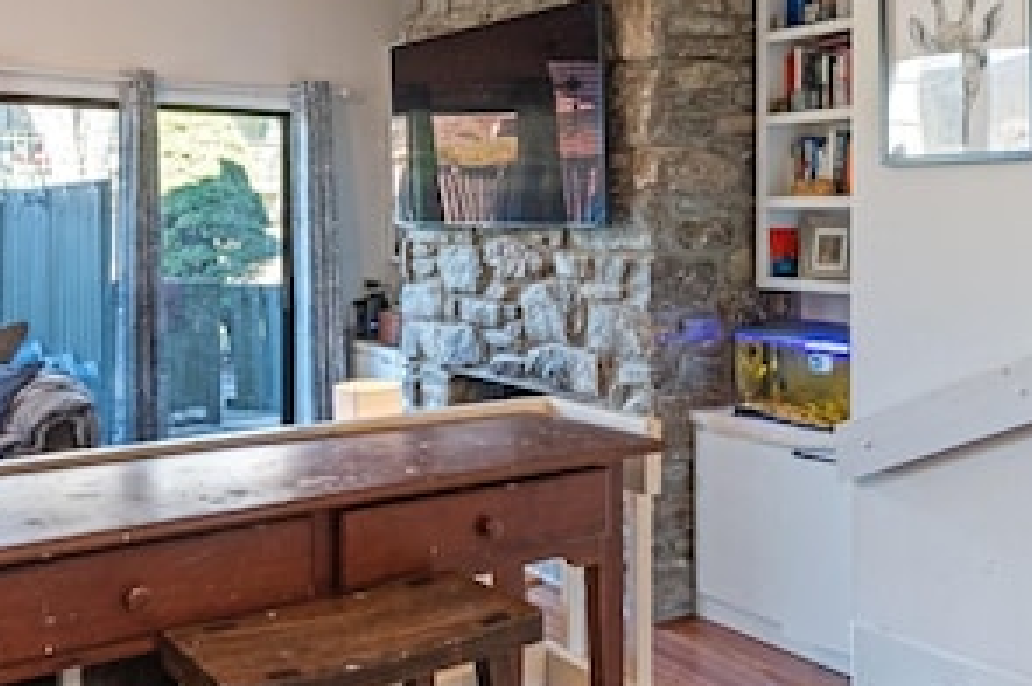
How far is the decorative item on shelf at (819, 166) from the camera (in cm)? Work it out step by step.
Endpoints: (830, 129), (830, 196)
True span: about 23.8 cm
Apparent span = 196 - 129 = 67 px
Focal length: about 1090 px
Depth = focal length * true span / apparent span = 1090 * 23.8 / 67 = 387.2 cm
